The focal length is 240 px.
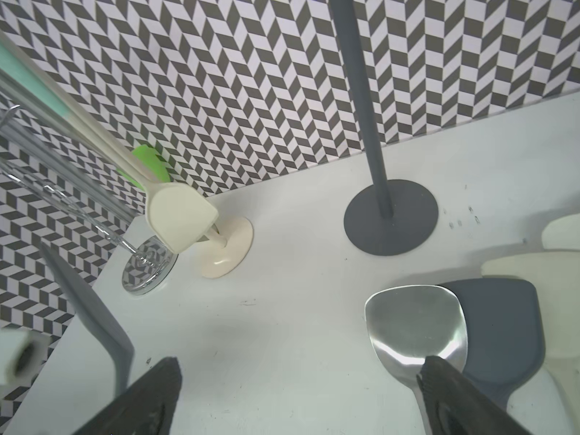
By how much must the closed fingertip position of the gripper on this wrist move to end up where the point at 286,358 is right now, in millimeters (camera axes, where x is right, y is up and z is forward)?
(-6, -120, 221)

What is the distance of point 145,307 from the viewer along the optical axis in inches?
18.61

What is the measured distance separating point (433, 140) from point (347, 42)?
0.952 ft

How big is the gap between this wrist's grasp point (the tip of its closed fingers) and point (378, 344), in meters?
0.23

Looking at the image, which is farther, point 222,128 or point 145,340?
point 222,128

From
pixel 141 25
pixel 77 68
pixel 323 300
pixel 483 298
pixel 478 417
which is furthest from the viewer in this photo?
pixel 77 68

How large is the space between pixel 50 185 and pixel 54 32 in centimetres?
35.3

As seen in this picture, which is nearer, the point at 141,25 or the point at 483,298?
the point at 483,298

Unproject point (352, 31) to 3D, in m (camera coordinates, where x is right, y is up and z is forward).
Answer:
(0.052, 0.144, 0.209)

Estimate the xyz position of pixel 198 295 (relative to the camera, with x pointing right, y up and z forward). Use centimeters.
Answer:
(-16.8, -13.5, 43.5)

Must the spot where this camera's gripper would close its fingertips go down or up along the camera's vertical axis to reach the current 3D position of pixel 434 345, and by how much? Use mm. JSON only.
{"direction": "down", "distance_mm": 70}

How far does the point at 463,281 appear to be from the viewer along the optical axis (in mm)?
263

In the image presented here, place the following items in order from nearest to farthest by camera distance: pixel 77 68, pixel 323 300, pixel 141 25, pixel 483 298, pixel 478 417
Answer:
pixel 478 417 < pixel 483 298 < pixel 323 300 < pixel 141 25 < pixel 77 68

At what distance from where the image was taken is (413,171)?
0.41 m

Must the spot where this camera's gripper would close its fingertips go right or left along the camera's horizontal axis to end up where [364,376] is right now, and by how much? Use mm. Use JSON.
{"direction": "right", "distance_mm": 81}

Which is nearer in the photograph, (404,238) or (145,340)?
(404,238)

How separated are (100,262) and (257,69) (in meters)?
0.67

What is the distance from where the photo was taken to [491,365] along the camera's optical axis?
21.7cm

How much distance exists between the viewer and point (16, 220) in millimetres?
534

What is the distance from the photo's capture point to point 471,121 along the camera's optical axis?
44.3 centimetres

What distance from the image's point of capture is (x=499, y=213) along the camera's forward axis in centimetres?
31.8

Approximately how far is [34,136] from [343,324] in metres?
0.80

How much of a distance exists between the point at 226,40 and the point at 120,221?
24.74 inches

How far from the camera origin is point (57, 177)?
609 millimetres

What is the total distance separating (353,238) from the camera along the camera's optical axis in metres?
0.38

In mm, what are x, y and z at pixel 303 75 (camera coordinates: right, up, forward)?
(23, 224, 421)

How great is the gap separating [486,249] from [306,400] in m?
0.27
